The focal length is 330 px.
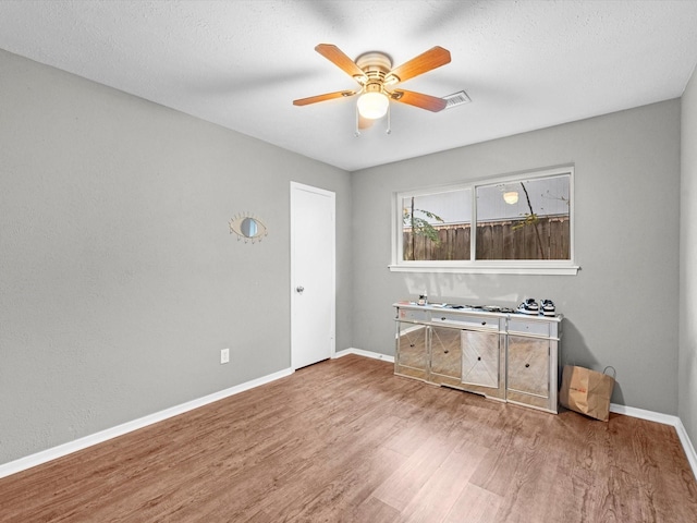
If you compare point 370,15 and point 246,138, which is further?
point 246,138

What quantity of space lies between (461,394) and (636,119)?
282 centimetres

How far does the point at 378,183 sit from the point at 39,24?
3354mm

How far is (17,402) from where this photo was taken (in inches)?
80.4

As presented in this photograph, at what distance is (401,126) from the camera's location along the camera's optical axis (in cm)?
309

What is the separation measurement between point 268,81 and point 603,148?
2.86 meters

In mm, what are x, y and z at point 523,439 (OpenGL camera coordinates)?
(1273, -1297, -2383)

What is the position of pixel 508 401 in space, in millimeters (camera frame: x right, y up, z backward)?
(1462, -1282, -2998)

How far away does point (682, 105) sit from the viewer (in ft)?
8.18

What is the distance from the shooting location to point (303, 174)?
3.94m

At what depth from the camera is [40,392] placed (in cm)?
212

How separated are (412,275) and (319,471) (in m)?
2.55

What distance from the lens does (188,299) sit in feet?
9.43

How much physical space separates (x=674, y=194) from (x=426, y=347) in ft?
7.98

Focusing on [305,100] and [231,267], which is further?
[231,267]

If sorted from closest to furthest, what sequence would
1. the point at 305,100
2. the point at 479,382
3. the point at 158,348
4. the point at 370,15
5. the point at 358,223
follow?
the point at 370,15
the point at 305,100
the point at 158,348
the point at 479,382
the point at 358,223

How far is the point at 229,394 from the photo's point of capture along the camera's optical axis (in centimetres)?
315

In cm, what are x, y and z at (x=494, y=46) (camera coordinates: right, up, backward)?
(87, 128, -195)

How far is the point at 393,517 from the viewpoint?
5.43 ft

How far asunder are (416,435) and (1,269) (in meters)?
2.93

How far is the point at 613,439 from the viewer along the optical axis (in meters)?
2.37

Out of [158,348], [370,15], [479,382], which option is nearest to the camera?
[370,15]

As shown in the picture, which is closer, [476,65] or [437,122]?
[476,65]
